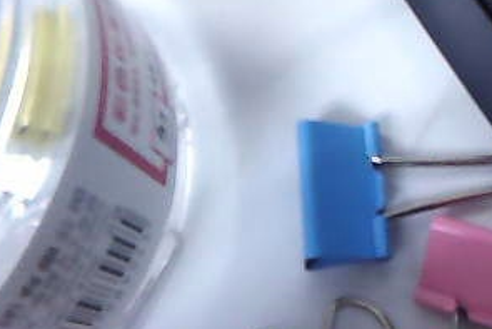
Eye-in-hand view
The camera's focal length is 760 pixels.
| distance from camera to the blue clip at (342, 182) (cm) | 14 |
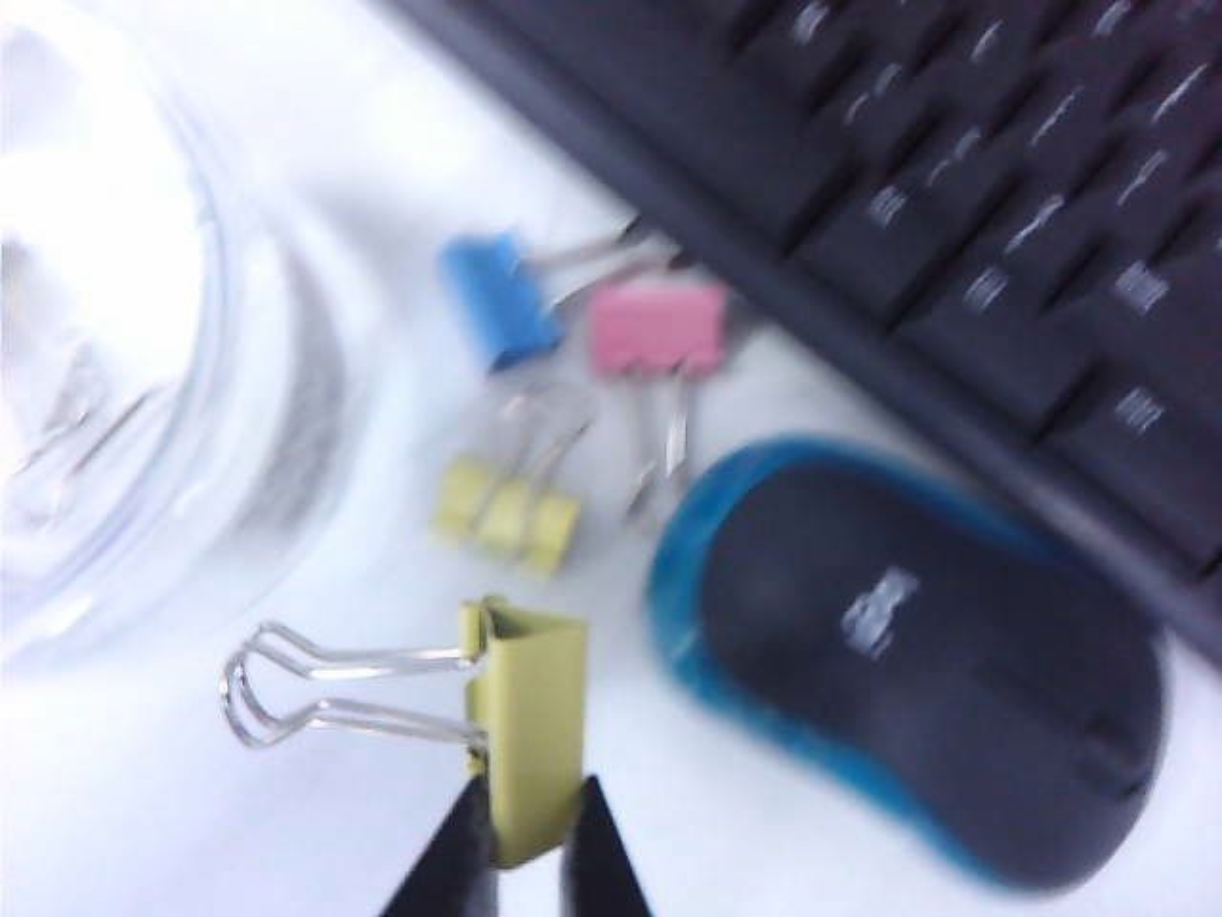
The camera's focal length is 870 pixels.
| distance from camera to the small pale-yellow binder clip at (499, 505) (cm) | 16 |
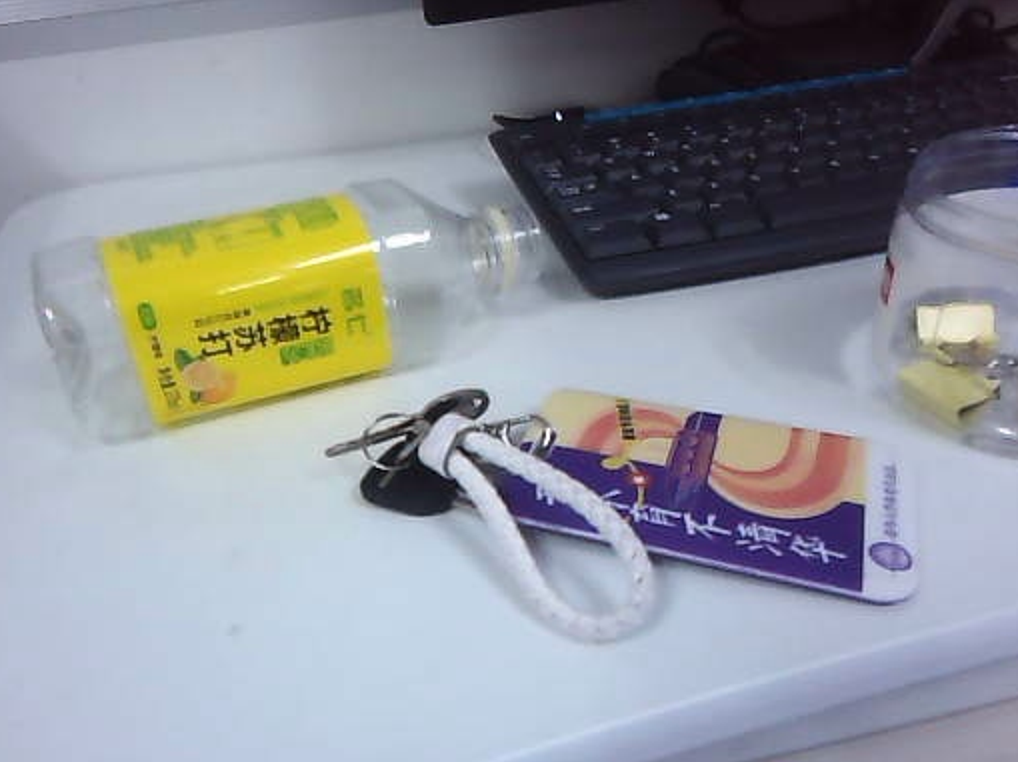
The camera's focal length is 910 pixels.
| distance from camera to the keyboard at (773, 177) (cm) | 40 |
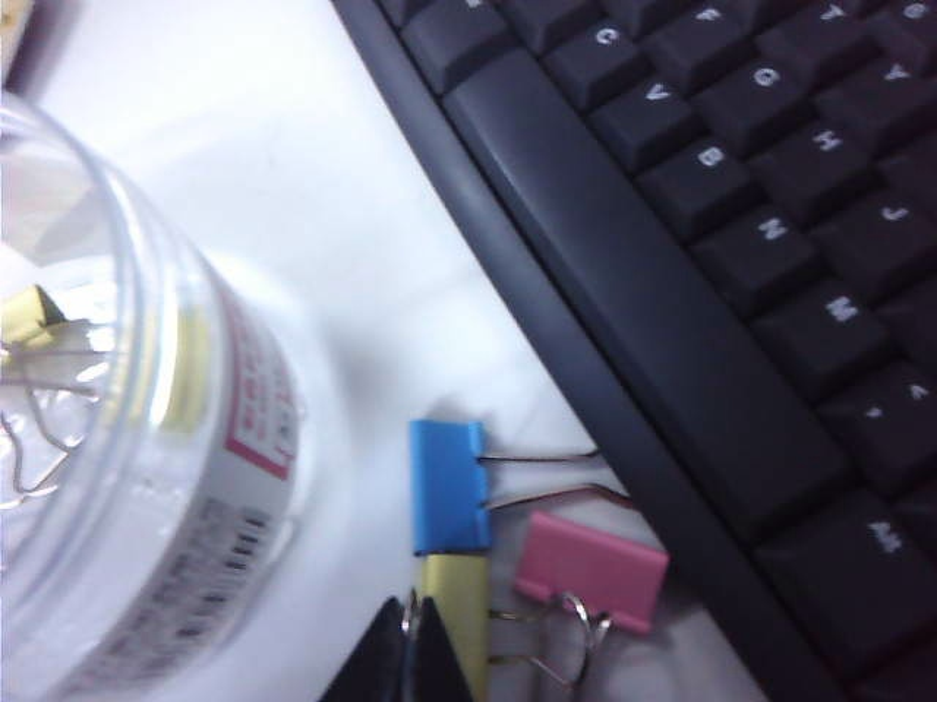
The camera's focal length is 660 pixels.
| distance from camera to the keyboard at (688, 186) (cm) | 13 |
